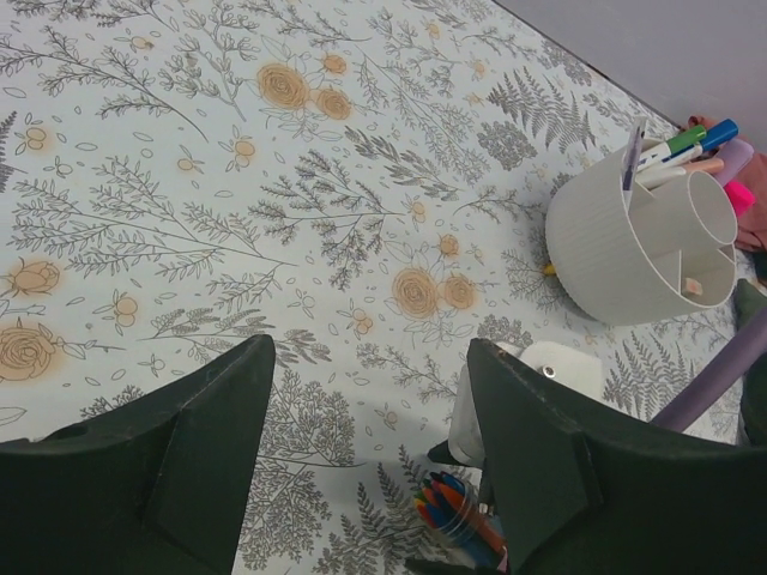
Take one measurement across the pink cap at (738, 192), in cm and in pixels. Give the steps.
Actual span ≈ 2.5 cm
Opposite edges: (734, 181), (747, 210)
Span in pixels = √((747 − 734)² + (210 − 181)²) = 32 px
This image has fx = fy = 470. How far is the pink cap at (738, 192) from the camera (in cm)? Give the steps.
Distance = focal length × actual span / span in pixels = 470 × 2.5 / 32 = 36.7 cm
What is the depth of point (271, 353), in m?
0.154
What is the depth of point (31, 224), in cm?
24.6
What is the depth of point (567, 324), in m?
0.419
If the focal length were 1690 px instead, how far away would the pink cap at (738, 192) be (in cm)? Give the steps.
Distance = focal length × actual span / span in pixels = 1690 × 2.5 / 32 = 132.0 cm
